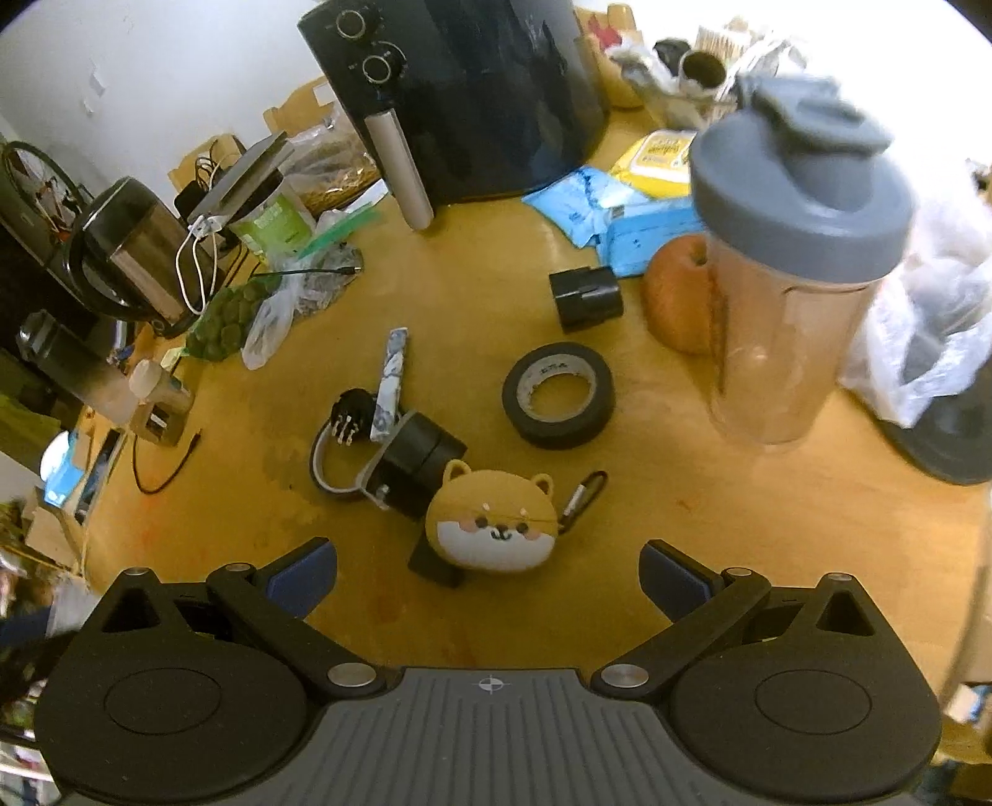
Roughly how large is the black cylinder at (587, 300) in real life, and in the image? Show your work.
Real size ≈ 4.1 cm
Edges: (580, 268), (594, 325)
Apparent size = √((594 − 580)² + (325 − 268)²) = 59 px
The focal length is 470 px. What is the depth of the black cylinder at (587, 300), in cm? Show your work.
Distance = focal length × real size ÷ apparent size = 470 × 4.1 ÷ 59 = 32.7 cm
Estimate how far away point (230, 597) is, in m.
0.071
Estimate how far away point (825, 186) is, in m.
0.095
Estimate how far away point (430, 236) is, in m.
0.466
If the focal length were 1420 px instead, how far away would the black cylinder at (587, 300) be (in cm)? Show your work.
Distance = focal length × real size ÷ apparent size = 1420 × 4.1 ÷ 59 = 98.7 cm
